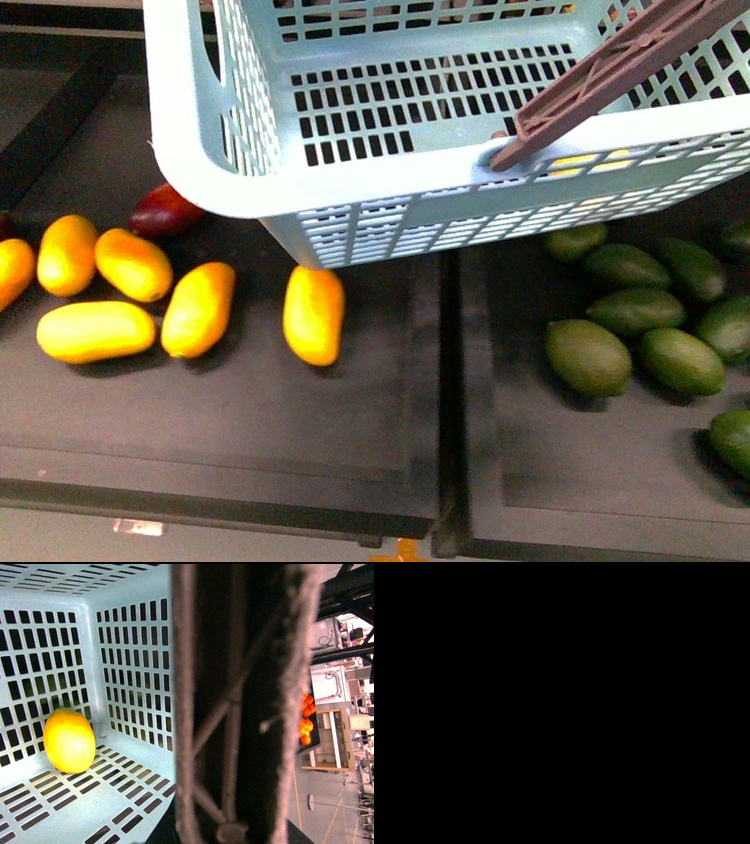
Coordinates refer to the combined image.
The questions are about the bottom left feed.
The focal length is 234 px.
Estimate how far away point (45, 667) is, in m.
0.28
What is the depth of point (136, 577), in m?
0.23
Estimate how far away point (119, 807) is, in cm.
25.3
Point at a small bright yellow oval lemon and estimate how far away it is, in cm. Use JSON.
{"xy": [69, 741], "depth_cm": 27.0}
